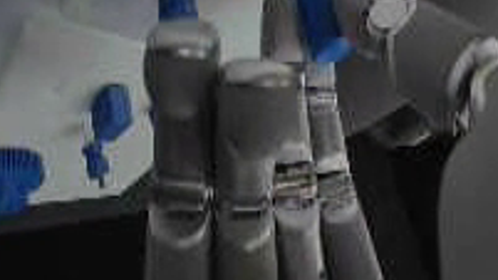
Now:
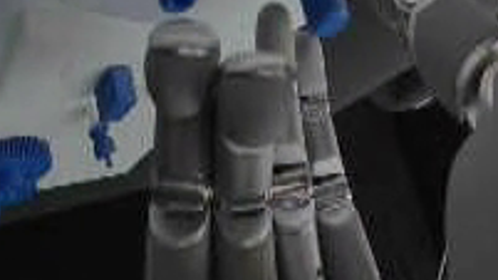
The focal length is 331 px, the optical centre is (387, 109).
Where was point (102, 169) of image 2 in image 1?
[95, 189]
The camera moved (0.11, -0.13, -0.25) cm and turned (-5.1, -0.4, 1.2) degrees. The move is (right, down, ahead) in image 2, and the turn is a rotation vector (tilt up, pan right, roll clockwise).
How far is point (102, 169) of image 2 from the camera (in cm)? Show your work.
Match in image 1: (95, 189)
Lens distortion: too large to triangulate
Depth by eye ≈ 24.9 cm
